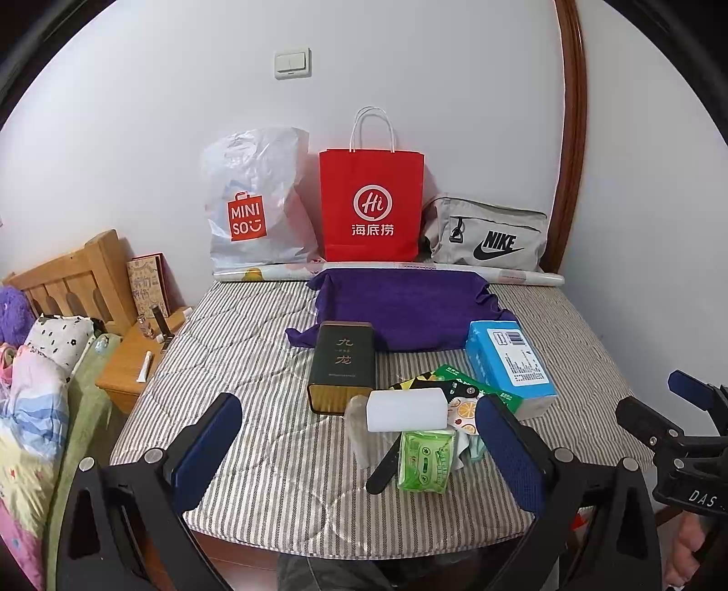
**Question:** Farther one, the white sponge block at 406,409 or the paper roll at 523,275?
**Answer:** The paper roll

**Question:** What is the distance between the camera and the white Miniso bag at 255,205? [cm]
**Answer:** 51.8 centimeters

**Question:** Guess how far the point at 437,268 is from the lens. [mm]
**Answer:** 597 millimeters

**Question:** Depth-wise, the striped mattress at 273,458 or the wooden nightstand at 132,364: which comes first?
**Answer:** The striped mattress

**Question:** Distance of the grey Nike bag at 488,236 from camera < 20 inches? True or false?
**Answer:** False

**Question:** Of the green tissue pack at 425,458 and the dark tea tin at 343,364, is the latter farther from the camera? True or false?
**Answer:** True

